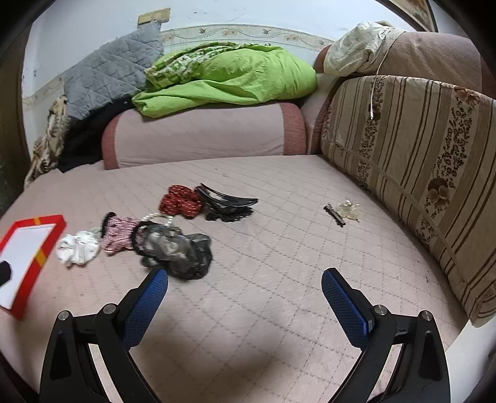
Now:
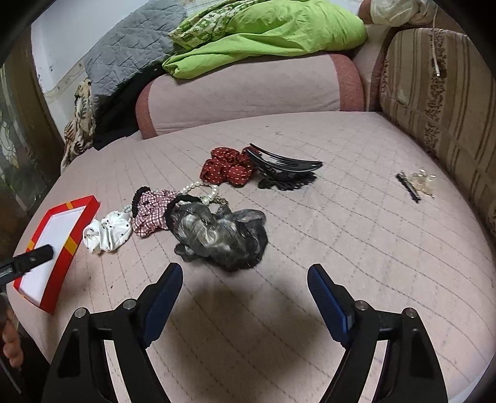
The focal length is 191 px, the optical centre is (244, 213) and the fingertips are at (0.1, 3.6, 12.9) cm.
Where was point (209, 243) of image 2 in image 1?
[170, 251]
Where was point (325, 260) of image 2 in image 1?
[258, 271]
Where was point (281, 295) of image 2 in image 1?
[225, 297]
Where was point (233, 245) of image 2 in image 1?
[188, 254]
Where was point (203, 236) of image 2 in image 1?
[165, 246]
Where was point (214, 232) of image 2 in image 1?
[174, 243]
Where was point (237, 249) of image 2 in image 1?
[191, 257]
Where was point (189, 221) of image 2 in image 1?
[155, 236]
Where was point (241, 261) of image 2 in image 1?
[193, 269]
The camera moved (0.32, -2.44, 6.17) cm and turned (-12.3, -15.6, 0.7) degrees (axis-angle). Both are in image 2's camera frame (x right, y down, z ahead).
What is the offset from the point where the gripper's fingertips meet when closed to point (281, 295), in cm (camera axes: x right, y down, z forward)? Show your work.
In image 1: (225, 297)
Lens distortion: small
Corrected for the turn = (225, 297) rotated by (12.3, 15.6, -0.7) degrees = (278, 252)
Shift in y = 252 - 295 = -43 px
Pixels from centre = 252 - 213 = 39 px
Depth = (focal length · move down - pixels from centre · move ahead) / shift = (191 · (-2.44) - 39 · 6.17) / (-43) = (-466.04 - 240.63) / (-43) = -706.67 / (-43) = 16.4 cm
Right of the camera ≈ 3.4 cm
Down from the camera ≈ 7.6 cm
From the fingertips = (right, down, depth) - fingertips = (3.4, 7.6, 16.4) - (0.1, 3.6, 12.9) = (3.3, 4.0, 3.5) cm
If I closed now, would that point be between the fingertips? no
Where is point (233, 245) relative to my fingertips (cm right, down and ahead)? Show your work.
In image 1: (188, 254)
Lens distortion: small
Corrected for the turn = (188, 254) rotated by (12.3, 15.6, -0.7) degrees = (243, 212)
Shift in y = 212 - 245 = -33 px
Pixels from centre = 212 - 213 = -1 px
Depth = (focal length · move down - pixels from centre · move ahead) / shift = (191 · (-2.44) - (-1) · 6.17) / (-33) = (-466.04 - (-6.17)) / (-33) = -459.87 / (-33) = 13.9 cm
Right of the camera = (x - centre x) · depth / focal length = (233 - 244) · 13.9 / 191 = -0.8 cm
Down from the camera = (y - centre y) · depth / focal length = (245 - 213) · 13.9 / 191 = 2.3 cm
From the fingertips = (right, down, depth) - fingertips = (-0.8, 2.3, 13.9) - (0.1, 3.6, 12.9) = (-0.9, -1.3, 1.0) cm
If I closed now, would that point be between the fingertips? maybe
